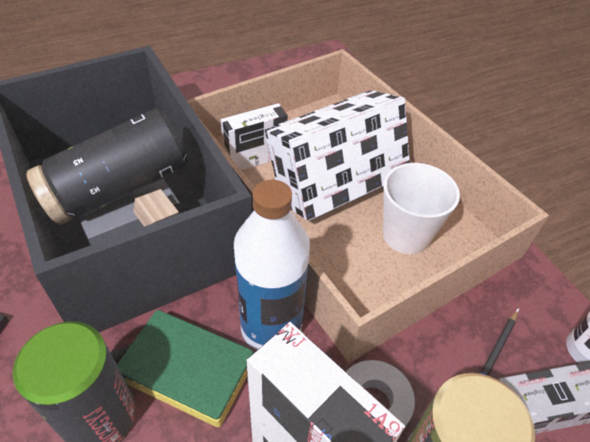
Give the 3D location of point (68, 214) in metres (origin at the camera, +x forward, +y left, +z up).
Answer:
(0.509, 0.225, 0.006)

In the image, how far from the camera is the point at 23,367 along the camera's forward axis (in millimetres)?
375

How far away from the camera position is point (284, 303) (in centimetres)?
45.2

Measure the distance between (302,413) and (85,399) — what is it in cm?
17.5

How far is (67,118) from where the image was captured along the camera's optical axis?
2.188 ft

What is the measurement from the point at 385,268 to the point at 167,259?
0.247 meters

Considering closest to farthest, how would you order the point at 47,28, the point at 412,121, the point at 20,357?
the point at 20,357 → the point at 412,121 → the point at 47,28

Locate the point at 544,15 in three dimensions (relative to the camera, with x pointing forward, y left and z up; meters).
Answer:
(2.524, -1.226, 1.012)

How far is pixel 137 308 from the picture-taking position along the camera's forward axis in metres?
0.532

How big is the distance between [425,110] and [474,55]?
49.3 cm

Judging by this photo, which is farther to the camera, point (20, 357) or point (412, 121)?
point (412, 121)

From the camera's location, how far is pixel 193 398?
462 millimetres

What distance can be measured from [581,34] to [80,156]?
2596 mm

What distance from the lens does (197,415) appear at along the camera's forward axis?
46.8 centimetres

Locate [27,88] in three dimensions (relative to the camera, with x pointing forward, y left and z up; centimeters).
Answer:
(61.4, 31.9, 15.9)

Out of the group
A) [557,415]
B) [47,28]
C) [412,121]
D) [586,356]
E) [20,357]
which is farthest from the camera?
[47,28]

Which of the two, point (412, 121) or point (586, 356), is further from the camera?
point (412, 121)

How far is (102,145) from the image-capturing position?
502mm

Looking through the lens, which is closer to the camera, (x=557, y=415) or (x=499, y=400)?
(x=499, y=400)

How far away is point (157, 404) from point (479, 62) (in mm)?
2153

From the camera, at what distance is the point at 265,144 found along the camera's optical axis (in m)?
0.673

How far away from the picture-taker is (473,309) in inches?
22.24

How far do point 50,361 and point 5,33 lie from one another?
232.4cm
